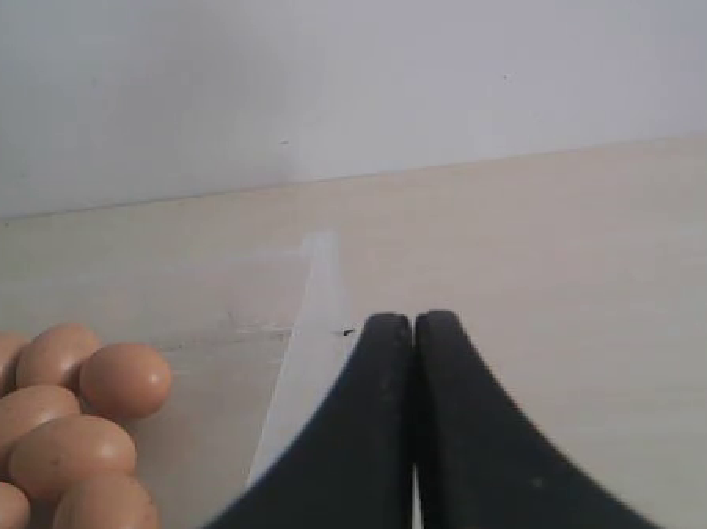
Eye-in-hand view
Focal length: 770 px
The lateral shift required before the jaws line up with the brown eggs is 172 mm left.
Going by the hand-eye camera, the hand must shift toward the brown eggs down.
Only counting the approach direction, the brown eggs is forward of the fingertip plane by 210 mm.
